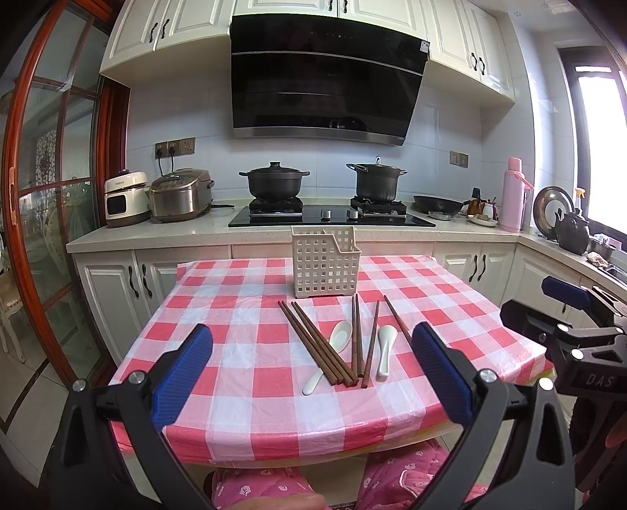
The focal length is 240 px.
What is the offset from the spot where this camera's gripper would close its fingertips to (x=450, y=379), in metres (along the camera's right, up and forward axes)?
(0.054, -0.012, -0.057)

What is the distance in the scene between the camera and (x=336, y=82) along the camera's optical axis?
35.30 inches

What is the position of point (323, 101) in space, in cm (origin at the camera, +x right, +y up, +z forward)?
(5.3, 74.0, 97.5)

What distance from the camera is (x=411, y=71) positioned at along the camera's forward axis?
0.840 meters

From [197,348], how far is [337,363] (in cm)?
27.7

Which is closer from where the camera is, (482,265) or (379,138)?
(482,265)

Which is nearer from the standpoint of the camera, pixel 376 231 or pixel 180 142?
pixel 376 231

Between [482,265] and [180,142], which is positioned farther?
[180,142]

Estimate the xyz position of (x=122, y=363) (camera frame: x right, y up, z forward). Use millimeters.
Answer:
(-325, -180, 289)

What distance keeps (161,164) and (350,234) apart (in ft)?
3.929

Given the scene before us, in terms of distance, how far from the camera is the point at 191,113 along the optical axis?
3.433 feet

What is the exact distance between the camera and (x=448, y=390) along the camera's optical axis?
0.241ft

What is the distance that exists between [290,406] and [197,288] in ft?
1.352

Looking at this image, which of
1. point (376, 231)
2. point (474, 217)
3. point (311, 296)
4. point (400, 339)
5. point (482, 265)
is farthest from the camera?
point (474, 217)

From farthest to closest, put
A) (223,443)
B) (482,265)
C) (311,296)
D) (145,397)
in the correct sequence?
(482,265) > (311,296) > (223,443) > (145,397)

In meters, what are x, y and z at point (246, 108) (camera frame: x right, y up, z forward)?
(-0.312, 0.705, 0.954)

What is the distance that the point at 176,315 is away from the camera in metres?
0.448

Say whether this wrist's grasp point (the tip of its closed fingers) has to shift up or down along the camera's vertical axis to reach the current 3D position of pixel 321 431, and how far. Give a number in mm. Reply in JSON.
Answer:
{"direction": "down", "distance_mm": 171}

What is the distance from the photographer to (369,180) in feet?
3.236

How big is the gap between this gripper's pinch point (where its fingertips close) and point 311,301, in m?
0.402

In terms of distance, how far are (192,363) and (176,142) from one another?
140.0 centimetres

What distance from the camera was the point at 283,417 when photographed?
252mm

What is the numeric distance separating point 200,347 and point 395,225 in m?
0.846

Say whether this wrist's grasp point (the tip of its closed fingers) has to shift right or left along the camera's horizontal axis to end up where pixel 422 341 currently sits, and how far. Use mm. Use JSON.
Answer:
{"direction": "right", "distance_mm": 52}

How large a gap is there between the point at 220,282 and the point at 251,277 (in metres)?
0.089

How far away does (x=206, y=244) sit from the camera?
2.376 feet

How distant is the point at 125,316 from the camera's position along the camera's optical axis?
780mm
